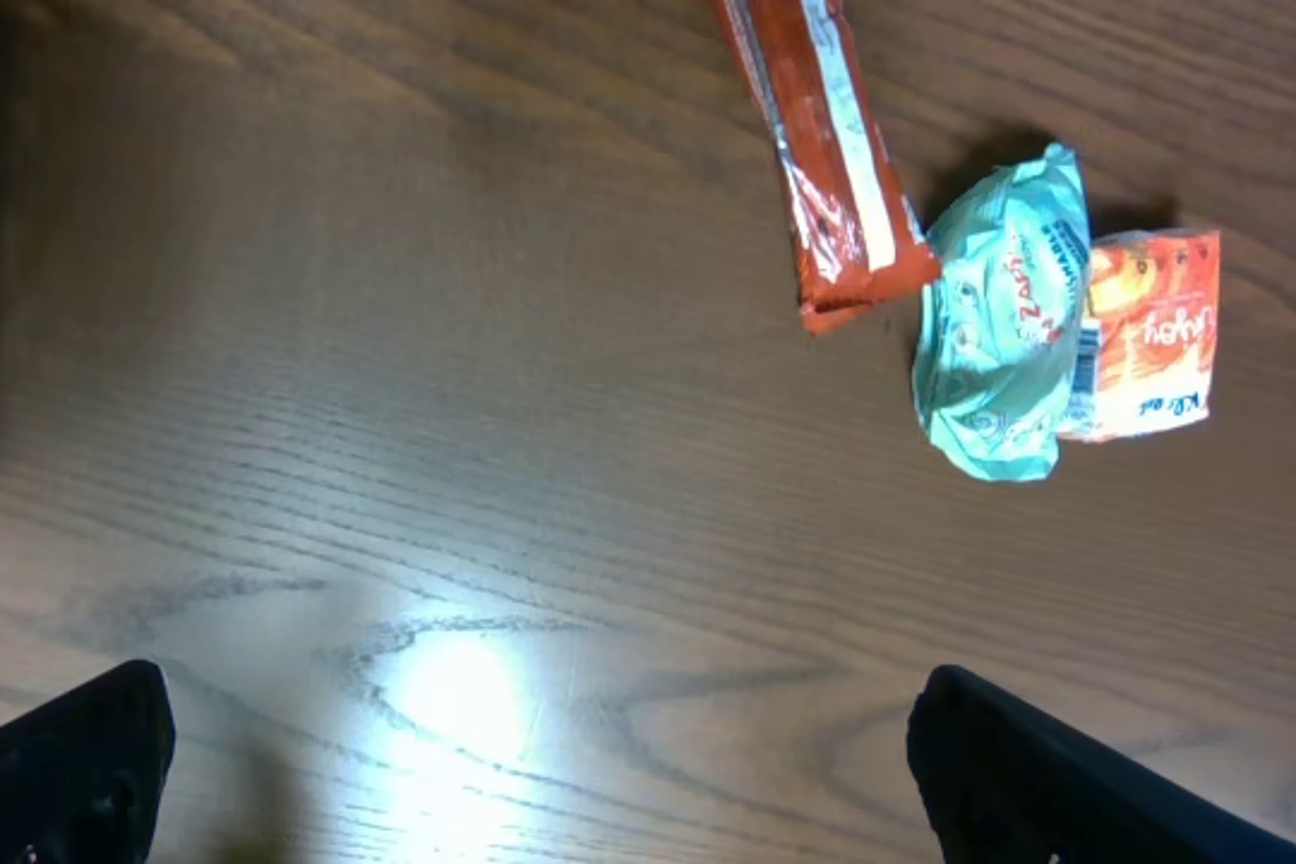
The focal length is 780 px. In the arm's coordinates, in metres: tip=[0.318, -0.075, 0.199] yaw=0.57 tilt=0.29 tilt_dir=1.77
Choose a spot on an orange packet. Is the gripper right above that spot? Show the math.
Orange packet: at (1150, 303)
Where the gripper would land: (473, 419)
Error right in the picture ≈ 0.244 m
Error up in the picture ≈ 0.048 m
Picture right, in the arm's axes = (cos(yaw), sin(yaw)) = (cos(0.57), sin(0.57)) = (0.842, 0.540)
Picture up, in the arm's axes = (-sin(yaw), cos(yaw)) = (-0.540, 0.842)
Move = error right · picture right + error up · picture up = 0.244 · (0.842, 0.540) + 0.048 · (-0.540, 0.842) = (0.180, 0.172) m
Goal = tip + move = (0.318, -0.075) + (0.180, 0.172) = (0.498, 0.097) m
Length of the move = √(0.180² + 0.172²) = 0.249 m
Lined up (within 0.02 m)? 0.249 ≥ 0.02, so no
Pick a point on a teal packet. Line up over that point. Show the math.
Teal packet: at (1014, 231)
Where the gripper would land: (473, 419)
Error right in the picture ≈ 0.184 m
Error up in the picture ≈ 0.072 m
Picture right, in the arm's axes = (cos(yaw), sin(yaw)) = (cos(0.57), sin(0.57)) = (0.842, 0.540)
Picture up, in the arm's axes = (-sin(yaw), cos(yaw)) = (-0.540, 0.842)
Move = error right · picture right + error up · picture up = 0.184 · (0.842, 0.540) + 0.072 · (-0.540, 0.842) = (0.116, 0.160) m
Goal = tip + move = (0.318, -0.075) + (0.116, 0.160) = (0.434, 0.085) m
Length of the move = √(0.116² + 0.160²) = 0.198 m
Lined up to begin with (within 0.02 m)? 0.198 ≥ 0.02, so no
